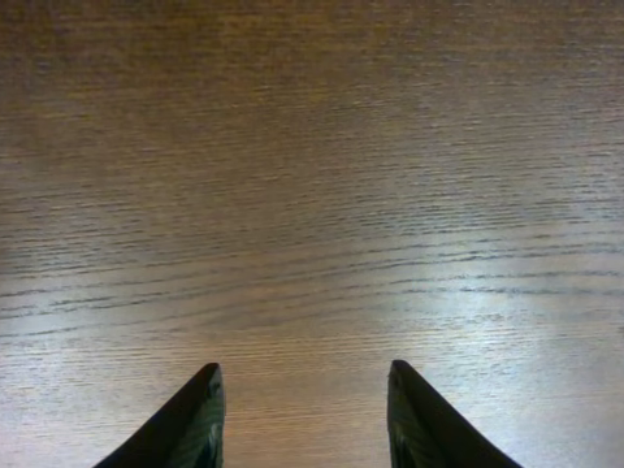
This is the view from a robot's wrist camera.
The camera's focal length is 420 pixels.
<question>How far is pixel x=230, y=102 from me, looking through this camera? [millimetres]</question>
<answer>131 mm</answer>
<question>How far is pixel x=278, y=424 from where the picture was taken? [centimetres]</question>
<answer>21.4 cm</answer>
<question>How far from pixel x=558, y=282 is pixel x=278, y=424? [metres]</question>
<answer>0.148 m</answer>
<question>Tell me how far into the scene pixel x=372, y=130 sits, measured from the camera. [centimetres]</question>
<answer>14.0 cm</answer>
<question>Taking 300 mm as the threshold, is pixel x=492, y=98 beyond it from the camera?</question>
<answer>No</answer>
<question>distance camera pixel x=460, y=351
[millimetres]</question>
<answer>198 mm</answer>
